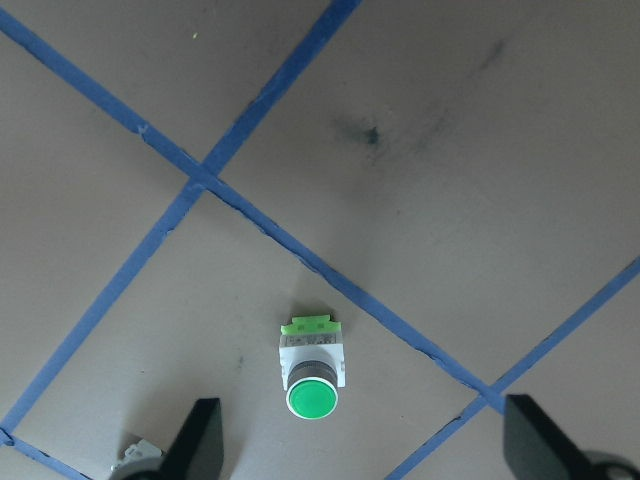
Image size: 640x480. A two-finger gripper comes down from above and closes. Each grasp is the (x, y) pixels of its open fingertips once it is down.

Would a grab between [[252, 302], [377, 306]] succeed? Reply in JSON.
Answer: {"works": false, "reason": "misses"}

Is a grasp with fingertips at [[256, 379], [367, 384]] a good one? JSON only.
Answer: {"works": true}

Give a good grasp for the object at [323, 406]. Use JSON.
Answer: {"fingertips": [[252, 362], [371, 365]]}

